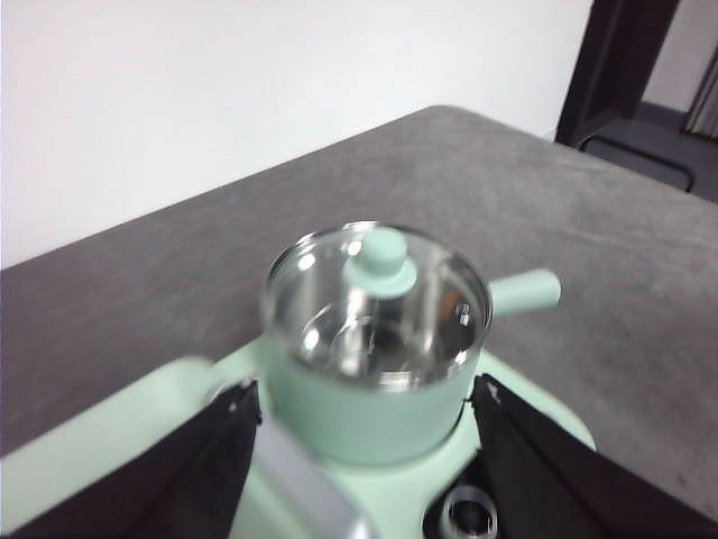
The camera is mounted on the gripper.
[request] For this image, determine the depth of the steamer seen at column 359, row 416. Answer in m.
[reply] 0.310
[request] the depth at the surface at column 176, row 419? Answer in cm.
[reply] 32.8
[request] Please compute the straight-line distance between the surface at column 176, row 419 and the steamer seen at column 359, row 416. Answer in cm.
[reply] 11.9
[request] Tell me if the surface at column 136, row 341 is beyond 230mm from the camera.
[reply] Yep
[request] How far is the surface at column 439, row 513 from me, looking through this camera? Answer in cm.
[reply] 31.8
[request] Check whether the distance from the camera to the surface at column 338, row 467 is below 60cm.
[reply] Yep
